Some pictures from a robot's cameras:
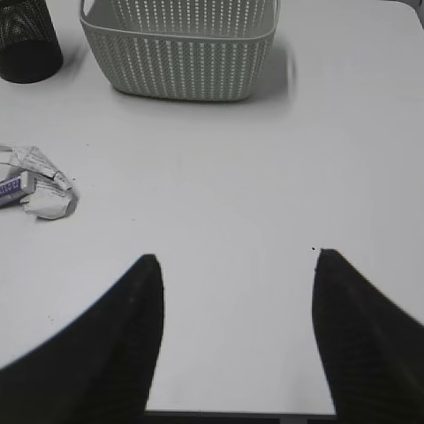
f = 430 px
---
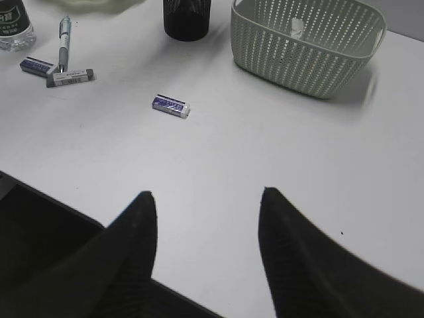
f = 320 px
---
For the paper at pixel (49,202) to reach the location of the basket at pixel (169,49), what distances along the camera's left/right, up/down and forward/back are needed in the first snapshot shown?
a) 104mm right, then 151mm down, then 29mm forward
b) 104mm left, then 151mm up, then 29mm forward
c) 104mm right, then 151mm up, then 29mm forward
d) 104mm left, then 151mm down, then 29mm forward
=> c) 104mm right, then 151mm up, then 29mm forward
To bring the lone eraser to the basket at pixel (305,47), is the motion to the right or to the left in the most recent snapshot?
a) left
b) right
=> b) right
